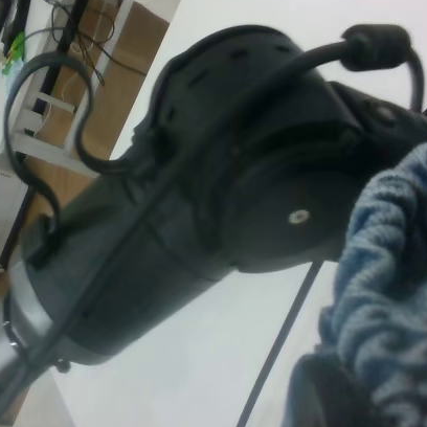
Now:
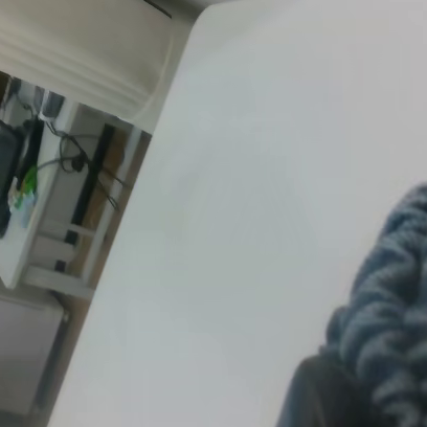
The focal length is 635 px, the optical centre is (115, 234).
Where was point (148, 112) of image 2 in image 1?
out of view
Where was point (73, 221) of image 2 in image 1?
[42, 90]
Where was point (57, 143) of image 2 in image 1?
[48, 12]
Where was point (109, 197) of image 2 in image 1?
[95, 69]
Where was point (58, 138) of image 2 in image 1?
[50, 6]
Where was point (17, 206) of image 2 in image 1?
[5, 72]
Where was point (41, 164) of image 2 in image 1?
[31, 32]
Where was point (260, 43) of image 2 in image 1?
out of view
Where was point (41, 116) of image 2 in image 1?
out of view
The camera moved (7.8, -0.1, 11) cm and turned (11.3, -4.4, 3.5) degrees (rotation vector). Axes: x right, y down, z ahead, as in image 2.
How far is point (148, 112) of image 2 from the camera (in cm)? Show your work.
In image 1: out of view, so can't triangulate
Depth by eye: about 84.3 cm
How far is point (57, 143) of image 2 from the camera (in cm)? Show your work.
In image 1: (48, 12)
Lens distortion: small
Corrected for the turn = (48, 12) rotated by (-11.3, 4.4, -3.5) degrees = (90, 149)
Parallax in x = 90 - 57 = 33 px
Pixels from centre = 90 - 115 = -25 px
Depth = (focal length * move right - pixels from centre * move ahead) / parallax = (635 * 7.8 - (-25) * 11) / 33 = (4953 - (-275)) / 33 = 5228 / 33 = 158.4 cm
